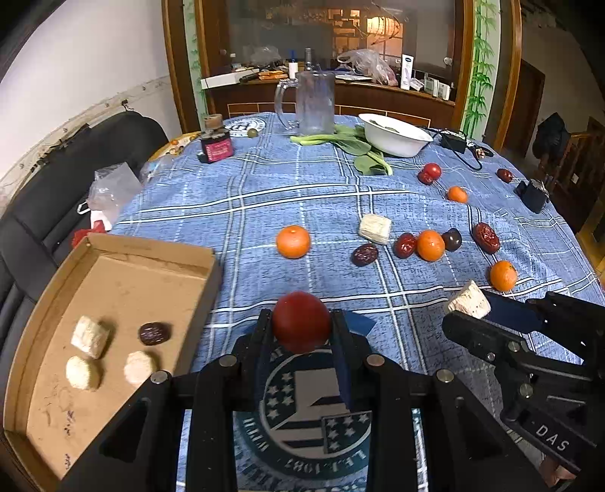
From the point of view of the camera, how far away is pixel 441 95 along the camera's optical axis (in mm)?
659

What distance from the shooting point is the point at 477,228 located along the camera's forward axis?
235 millimetres

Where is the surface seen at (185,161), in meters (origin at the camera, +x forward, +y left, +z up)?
(0.383, 0.225, 0.181)

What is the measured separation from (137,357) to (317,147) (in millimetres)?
426

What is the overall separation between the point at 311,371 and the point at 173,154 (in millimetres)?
1057

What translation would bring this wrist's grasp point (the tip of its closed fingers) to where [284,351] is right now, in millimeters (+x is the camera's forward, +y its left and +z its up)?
(36, 13, -39)

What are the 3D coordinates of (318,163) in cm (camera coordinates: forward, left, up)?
(36.1, -2.7, 15.1)

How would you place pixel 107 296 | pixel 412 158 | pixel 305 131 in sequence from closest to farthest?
1. pixel 107 296
2. pixel 412 158
3. pixel 305 131

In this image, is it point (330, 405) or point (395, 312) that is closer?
point (330, 405)

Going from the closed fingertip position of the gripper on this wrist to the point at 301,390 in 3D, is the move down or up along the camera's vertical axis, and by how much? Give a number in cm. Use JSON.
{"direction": "down", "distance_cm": 6.2}

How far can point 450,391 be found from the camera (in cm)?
5.5

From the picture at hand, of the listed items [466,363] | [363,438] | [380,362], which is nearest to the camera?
[380,362]

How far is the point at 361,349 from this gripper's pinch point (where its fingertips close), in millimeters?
51

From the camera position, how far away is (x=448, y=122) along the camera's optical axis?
0.74 m

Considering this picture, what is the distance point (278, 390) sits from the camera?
0.478 feet

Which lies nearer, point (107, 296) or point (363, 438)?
point (363, 438)

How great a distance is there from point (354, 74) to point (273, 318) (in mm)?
1143

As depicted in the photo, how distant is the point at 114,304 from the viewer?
179 millimetres

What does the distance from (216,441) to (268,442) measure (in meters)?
0.11

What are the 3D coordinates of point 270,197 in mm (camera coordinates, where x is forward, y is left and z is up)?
(276, 39, 70)

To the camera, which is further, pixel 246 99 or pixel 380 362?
pixel 246 99

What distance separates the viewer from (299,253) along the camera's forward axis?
22.1cm

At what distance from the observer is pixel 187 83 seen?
0.99 metres

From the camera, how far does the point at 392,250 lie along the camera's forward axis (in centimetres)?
23.6

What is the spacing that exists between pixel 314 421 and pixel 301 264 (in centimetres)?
14.2

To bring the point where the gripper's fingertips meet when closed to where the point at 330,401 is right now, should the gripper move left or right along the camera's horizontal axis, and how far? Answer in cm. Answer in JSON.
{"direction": "right", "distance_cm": 2.0}

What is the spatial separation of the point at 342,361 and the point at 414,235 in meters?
0.21
